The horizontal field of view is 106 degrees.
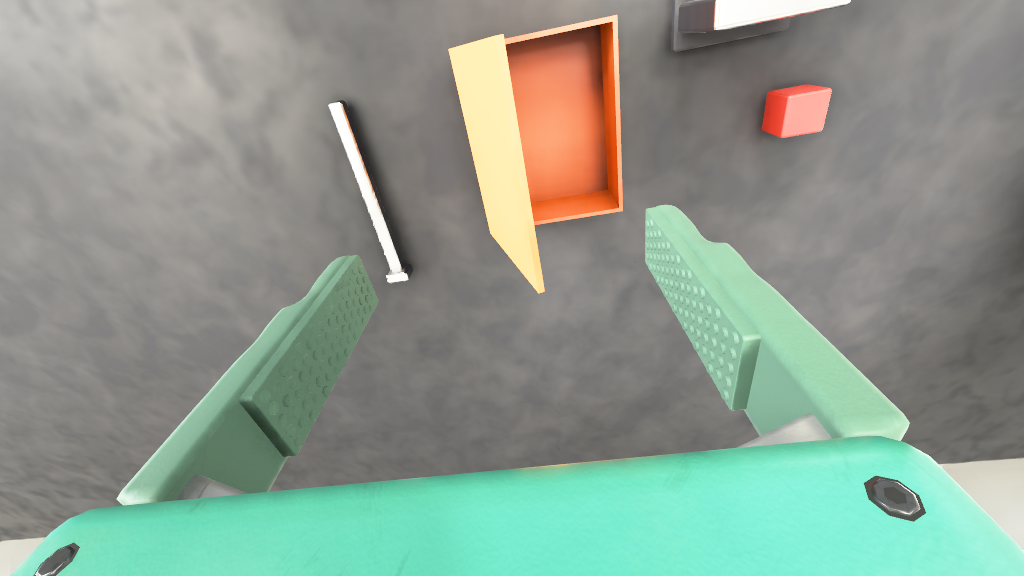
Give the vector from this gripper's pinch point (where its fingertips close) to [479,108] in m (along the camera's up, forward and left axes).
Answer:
(0.093, 0.080, 0.015)

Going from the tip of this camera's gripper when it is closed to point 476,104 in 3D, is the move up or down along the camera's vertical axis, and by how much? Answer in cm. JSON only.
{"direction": "up", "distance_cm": 9.7}

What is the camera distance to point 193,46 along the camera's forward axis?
0.969 feet

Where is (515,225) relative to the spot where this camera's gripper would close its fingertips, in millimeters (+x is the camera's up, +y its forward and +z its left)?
(27, 88, -6)

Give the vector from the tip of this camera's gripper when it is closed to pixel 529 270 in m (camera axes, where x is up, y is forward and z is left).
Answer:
(0.000, 0.091, -0.014)

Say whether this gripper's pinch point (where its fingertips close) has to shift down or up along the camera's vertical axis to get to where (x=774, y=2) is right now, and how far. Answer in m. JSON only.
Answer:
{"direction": "up", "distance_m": 0.150}

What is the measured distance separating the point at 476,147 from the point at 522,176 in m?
0.086

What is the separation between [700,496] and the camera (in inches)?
1.60

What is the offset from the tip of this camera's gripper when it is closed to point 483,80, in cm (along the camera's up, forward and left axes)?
(9.6, 5.4, 1.1)

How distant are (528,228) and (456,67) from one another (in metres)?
0.122

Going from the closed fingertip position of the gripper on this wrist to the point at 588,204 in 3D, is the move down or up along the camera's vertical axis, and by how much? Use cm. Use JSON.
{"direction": "up", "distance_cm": 5.9}

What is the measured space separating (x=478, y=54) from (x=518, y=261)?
0.391ft

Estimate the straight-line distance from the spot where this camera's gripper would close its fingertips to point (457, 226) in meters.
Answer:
0.235

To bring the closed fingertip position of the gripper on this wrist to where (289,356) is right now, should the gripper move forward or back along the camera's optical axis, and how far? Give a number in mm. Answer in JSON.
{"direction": "back", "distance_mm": 45}

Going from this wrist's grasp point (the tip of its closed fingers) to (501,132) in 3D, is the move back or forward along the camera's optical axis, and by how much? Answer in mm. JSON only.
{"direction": "forward", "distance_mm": 54}

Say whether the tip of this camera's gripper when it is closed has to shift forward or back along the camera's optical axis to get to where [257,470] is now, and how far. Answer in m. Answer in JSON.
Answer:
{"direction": "back", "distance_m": 0.056}

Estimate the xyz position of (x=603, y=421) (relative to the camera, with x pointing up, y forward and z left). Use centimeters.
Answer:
(-17.8, 51.8, -12.2)

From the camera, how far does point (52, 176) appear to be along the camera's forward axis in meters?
0.352

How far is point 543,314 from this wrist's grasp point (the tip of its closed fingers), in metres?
0.285

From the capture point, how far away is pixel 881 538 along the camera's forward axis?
0.115 ft
